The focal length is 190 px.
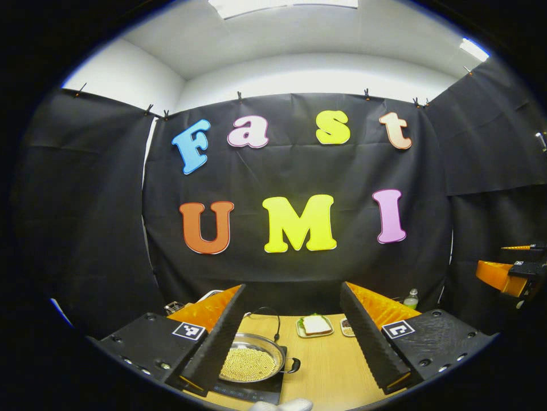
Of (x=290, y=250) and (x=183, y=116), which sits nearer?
(x=290, y=250)

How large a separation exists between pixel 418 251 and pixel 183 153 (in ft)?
4.690

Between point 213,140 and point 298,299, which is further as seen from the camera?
point 213,140

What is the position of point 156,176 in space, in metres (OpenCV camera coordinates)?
(-0.706, -0.199, 0.914)

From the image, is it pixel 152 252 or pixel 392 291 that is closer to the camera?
pixel 392 291

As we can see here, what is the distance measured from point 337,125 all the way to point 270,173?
464mm

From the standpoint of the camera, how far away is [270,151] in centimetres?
87.1

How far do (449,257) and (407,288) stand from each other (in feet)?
1.088

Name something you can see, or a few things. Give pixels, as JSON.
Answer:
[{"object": "black induction cooktop", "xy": [244, 390]}, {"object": "steel pot", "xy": [252, 363]}, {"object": "black cord", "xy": [277, 337]}]

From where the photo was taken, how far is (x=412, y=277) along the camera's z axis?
67.8 centimetres

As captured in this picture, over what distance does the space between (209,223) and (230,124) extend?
0.618 m

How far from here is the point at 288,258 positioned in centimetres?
80.5

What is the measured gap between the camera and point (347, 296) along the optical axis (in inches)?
4.63

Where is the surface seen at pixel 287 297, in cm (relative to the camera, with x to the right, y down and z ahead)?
(5.4, 50.4, 77.6)

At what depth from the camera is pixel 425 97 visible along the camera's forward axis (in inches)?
30.13

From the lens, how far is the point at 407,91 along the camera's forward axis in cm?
79.4

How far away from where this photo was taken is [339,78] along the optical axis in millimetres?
880

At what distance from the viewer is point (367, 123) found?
0.816 metres
